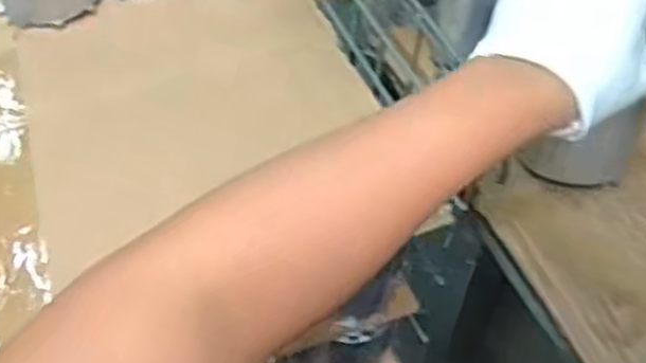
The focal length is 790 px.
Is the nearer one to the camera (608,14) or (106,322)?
(106,322)

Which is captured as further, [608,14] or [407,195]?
[608,14]

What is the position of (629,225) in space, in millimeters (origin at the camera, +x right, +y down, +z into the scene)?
(210, 30, 557)

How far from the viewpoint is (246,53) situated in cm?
69.9

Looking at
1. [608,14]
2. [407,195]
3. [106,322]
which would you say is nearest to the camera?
[106,322]

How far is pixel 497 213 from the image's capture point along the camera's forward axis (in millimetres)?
556

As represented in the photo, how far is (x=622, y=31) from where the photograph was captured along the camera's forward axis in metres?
0.435

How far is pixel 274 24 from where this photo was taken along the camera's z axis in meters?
0.717

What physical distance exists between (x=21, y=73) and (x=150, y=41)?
0.380 feet

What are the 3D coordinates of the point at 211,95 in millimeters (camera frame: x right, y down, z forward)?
(-96, -74, 671)

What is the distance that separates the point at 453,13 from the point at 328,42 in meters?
0.132

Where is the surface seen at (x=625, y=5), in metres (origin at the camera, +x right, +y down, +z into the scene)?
(0.165, -0.096, 0.443)

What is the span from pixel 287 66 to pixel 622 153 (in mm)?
281

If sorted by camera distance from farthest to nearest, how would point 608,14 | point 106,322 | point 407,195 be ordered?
point 608,14 → point 407,195 → point 106,322

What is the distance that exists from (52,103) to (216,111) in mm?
138

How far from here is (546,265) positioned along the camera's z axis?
20.83 inches

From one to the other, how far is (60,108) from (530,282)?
1.299ft

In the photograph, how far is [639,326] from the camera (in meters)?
0.506

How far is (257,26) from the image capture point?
71.5 cm

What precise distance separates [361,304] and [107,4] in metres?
0.365

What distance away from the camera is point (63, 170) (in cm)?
59.5

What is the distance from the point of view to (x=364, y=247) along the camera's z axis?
1.153 ft

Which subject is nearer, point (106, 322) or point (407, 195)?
point (106, 322)
